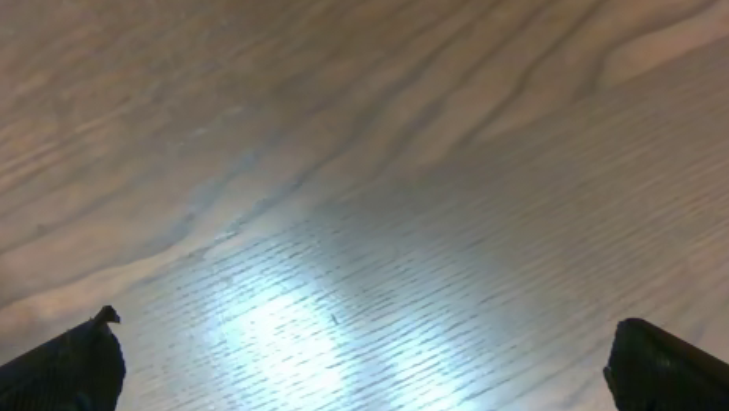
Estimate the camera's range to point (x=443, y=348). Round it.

30 centimetres

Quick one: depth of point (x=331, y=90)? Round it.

25 centimetres

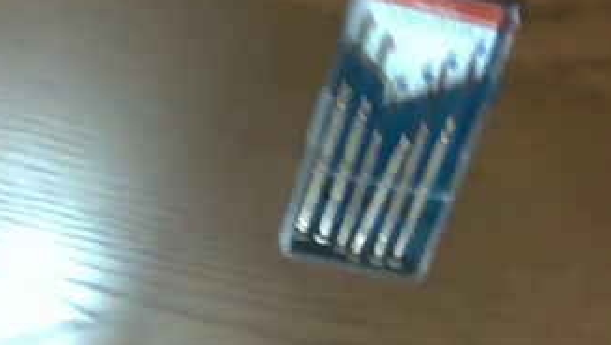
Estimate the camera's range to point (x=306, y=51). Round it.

27 centimetres

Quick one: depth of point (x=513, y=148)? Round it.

30 centimetres

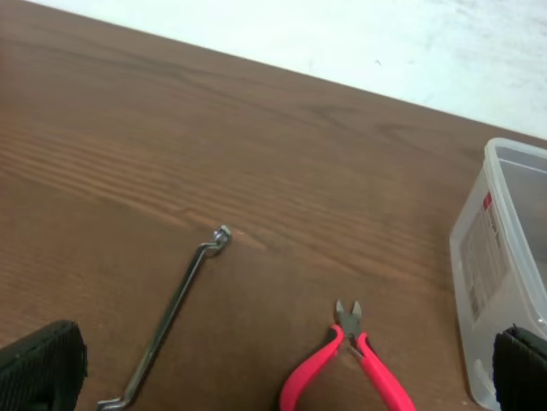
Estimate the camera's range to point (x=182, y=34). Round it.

58 centimetres

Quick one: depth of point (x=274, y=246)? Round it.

34 centimetres

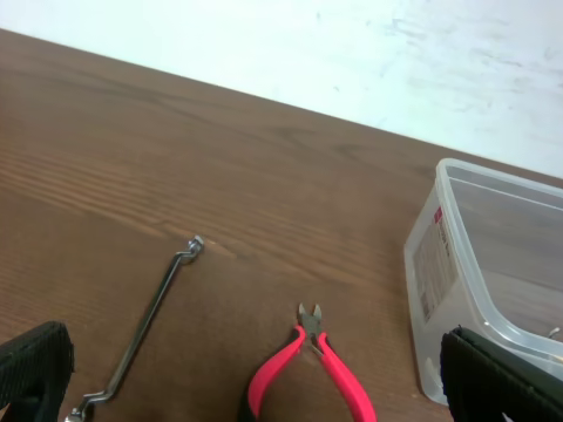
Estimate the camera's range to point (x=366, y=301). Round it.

33 centimetres

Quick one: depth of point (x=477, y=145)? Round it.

59 centimetres

